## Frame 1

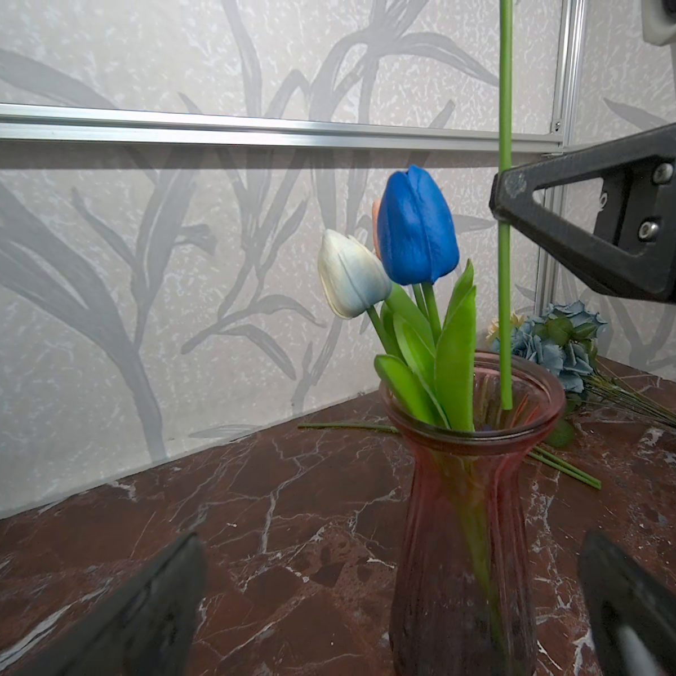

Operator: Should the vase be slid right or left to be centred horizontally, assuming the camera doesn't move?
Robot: left
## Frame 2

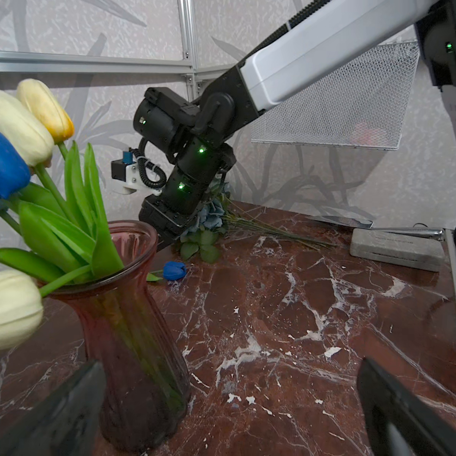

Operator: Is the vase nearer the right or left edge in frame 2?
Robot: left
